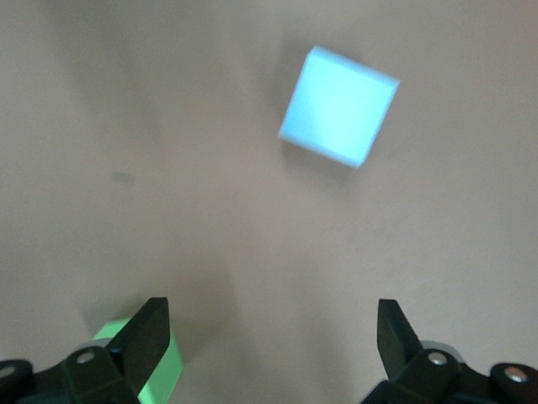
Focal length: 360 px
Was the camera aimed too far left to have the green block at (x=165, y=376) centred? no
Turn this picture upside down. Is the light blue block at (x=338, y=106) then on the right or left of the green block at (x=165, y=376)? left
Sorting the light blue block at (x=338, y=106) and the green block at (x=165, y=376) by pixel row counted from the top, smallest first, which ends up first in the list: the green block at (x=165, y=376) or the light blue block at (x=338, y=106)? the light blue block
